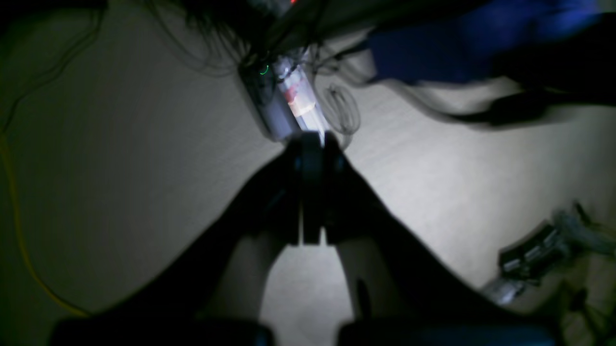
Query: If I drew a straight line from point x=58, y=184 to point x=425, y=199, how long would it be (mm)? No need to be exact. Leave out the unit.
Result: 1253
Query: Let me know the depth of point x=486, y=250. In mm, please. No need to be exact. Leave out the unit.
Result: 1377
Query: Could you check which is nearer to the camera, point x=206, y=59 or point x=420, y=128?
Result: point x=206, y=59
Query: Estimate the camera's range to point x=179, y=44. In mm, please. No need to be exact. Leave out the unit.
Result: 668
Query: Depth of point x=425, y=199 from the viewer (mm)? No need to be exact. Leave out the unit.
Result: 1123
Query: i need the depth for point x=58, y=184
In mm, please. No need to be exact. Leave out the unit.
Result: 708
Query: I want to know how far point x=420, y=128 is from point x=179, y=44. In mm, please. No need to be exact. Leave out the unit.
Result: 828
